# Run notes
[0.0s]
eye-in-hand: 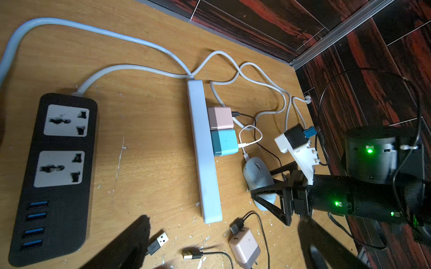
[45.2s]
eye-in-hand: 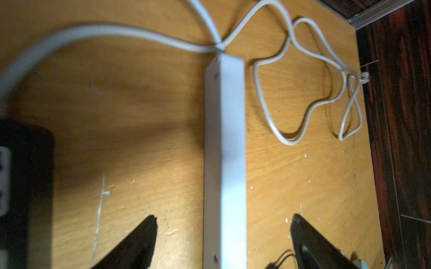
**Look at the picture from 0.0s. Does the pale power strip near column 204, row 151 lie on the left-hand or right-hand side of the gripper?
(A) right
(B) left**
(B)

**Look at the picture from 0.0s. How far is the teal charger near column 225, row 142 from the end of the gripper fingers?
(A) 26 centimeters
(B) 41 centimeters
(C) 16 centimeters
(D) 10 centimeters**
(C)

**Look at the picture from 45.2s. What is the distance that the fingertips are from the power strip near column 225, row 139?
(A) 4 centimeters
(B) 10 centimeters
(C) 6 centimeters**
(C)

